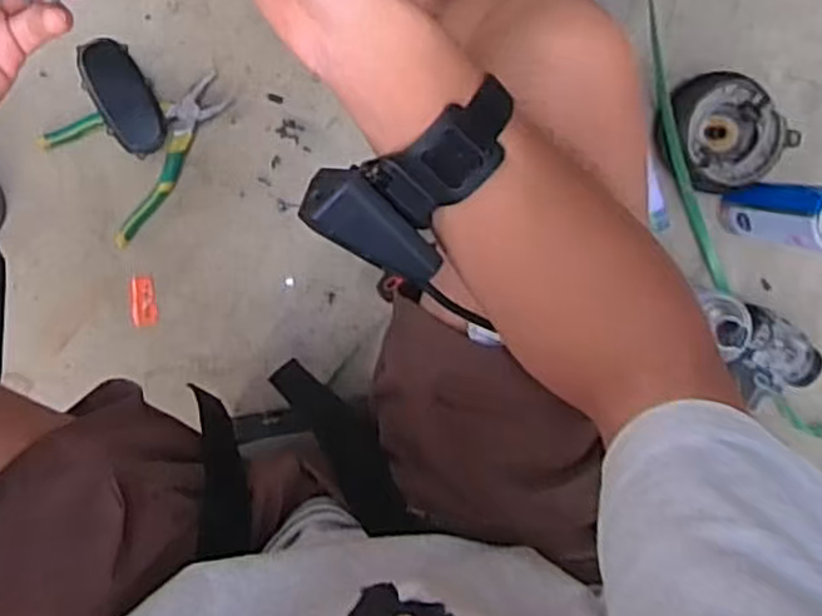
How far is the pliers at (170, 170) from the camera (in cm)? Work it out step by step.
Edge pixels: (215, 74), (119, 247)
Actual size across the view ~ 20.1 cm
Size in the image = sqrt((215 - 119)**2 + (247 - 74)**2) = 198 px
Focal length ~ 810 px
Distance = focal length * actual size / size in the image = 810 * 20.1 / 198 = 82.2 cm
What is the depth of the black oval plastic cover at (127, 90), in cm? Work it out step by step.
Edge pixels: (92, 40), (155, 153)
Actual size across the view ~ 13.0 cm
Size in the image = sqrt((155 - 92)**2 + (153 - 40)**2) = 129 px
Distance = focal length * actual size / size in the image = 810 * 13.0 / 129 = 81.6 cm
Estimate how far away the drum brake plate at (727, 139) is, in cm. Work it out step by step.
Edge pixels: (714, 71), (749, 186)
Actual size across the view ~ 12.9 cm
Size in the image = sqrt((749 - 714)**2 + (186 - 71)**2) = 120 px
Distance = focal length * actual size / size in the image = 810 * 12.9 / 120 = 87.1 cm
